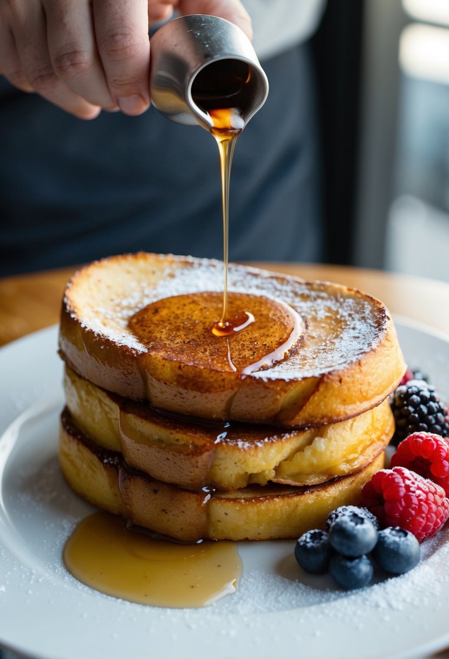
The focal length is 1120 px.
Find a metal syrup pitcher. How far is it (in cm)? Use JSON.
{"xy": [205, 70], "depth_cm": 37.4}
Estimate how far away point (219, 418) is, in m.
0.37
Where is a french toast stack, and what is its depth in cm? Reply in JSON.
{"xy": [222, 395], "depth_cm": 36.1}
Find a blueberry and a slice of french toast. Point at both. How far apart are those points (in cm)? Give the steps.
Blueberry: pixel (350, 510), depth ≈ 35.2 cm
Slice of french toast: pixel (243, 366), depth ≈ 36.9 cm
Difference in the image plane ≈ 5.6 cm
Depth difference = 36.9 − 35.2 = 1.7 cm
Distance = √(difference in the image plane² + depth difference²) = √(5.6² + 1.7²) = 5.9 cm
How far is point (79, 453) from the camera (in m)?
0.40
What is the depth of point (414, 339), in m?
0.48
